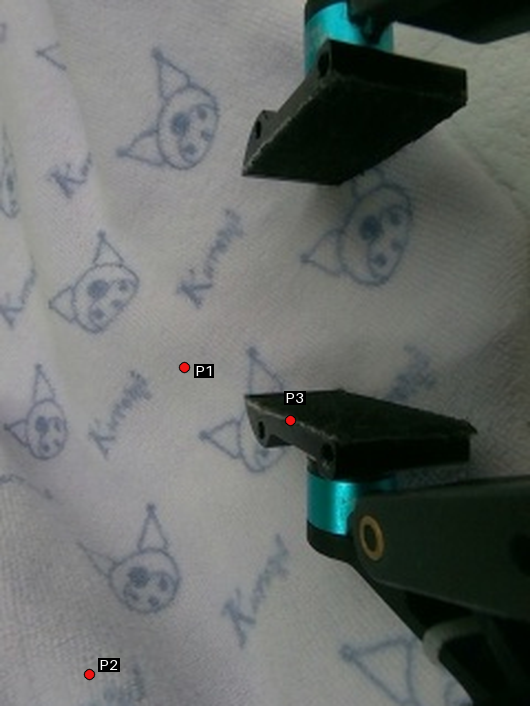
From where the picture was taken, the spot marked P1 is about 12.4 centimeters away.
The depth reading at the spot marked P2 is 12.4 centimeters.
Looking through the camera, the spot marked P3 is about 7.7 centimeters away.
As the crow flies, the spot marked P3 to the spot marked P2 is 9.8 centimeters.
